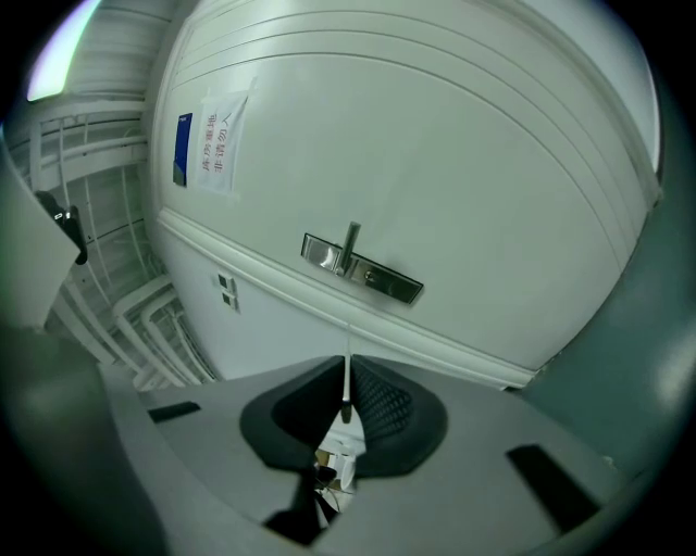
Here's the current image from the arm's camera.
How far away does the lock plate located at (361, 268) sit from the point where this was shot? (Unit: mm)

409

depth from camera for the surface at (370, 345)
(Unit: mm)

552

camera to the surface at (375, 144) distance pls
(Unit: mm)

274

